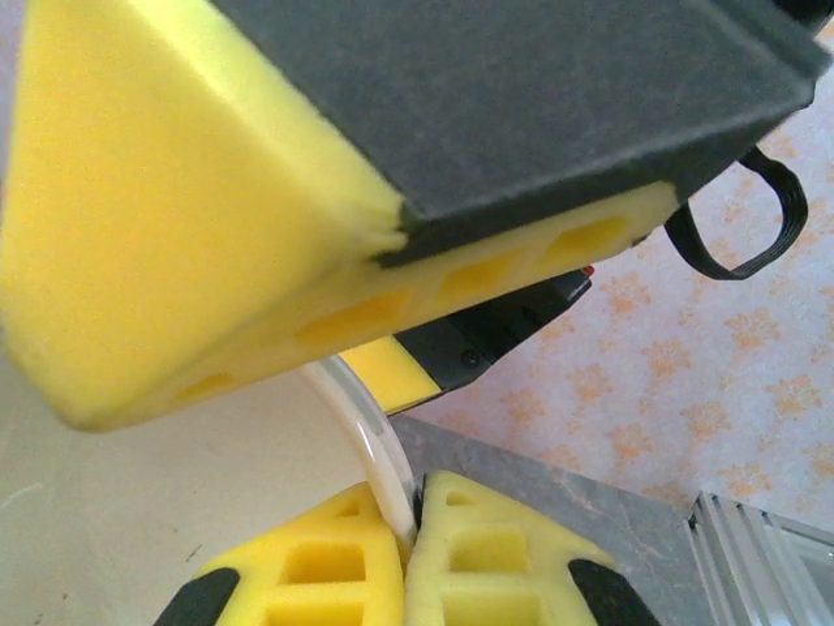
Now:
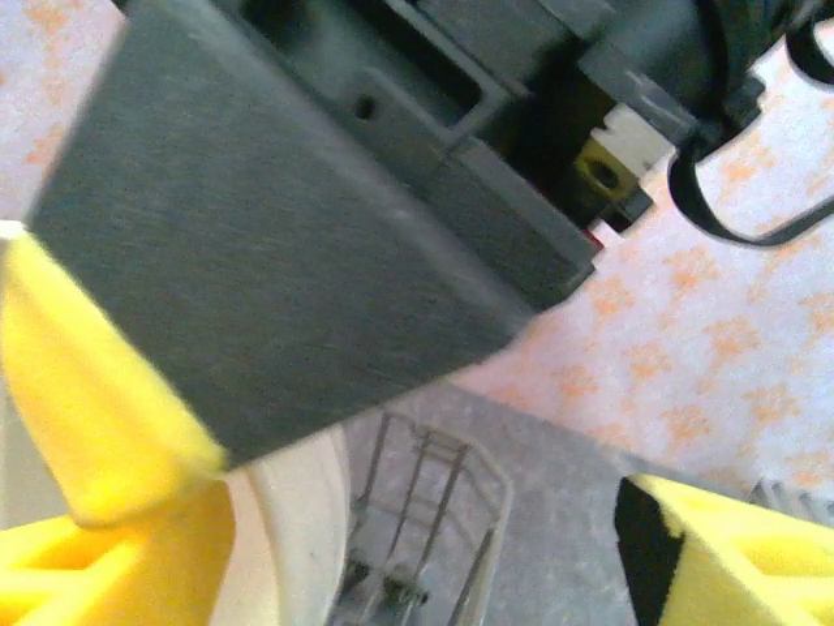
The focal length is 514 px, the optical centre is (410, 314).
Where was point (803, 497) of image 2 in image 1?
[739, 507]
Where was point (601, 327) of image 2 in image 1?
[545, 353]
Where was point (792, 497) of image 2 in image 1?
[729, 507]
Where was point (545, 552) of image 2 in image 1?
hidden
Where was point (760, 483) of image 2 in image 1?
[700, 495]
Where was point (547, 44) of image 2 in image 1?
moved
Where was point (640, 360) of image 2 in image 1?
[584, 383]
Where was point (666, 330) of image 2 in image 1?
[607, 353]
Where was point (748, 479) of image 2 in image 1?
[689, 492]
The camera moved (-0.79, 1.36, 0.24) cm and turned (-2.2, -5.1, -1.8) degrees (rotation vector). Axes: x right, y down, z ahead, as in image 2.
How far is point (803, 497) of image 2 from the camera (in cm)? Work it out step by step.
Same point in image 1: (739, 507)
Lens distortion: small
With the camera's turn undone = (739, 507) rotated by (2.2, 5.1, 1.8) degrees = (796, 508)
Shift in y = 508 - 497 = 11 px
Pixels from centre = 508 - 314 = 194 px
Depth = (focal length · move down - pixels from centre · move ahead) / shift = (514 · 1.36 - 194 · 0.24) / 11 = (699.04 - 46.56) / 11 = 652.48 / 11 = 59.3 cm
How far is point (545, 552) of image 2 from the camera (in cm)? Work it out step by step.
Same point in image 1: hidden, so can't triangulate
Depth by eye ≈ 45.5 cm
